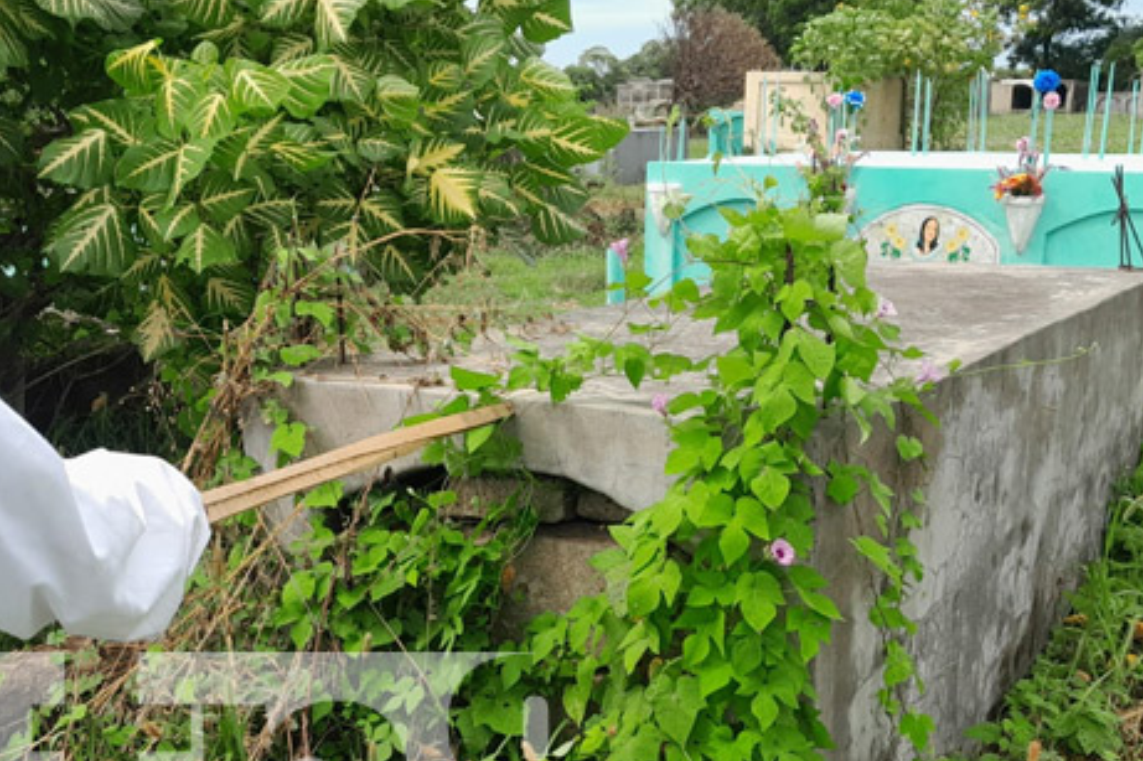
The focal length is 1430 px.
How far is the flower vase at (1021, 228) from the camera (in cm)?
742.2
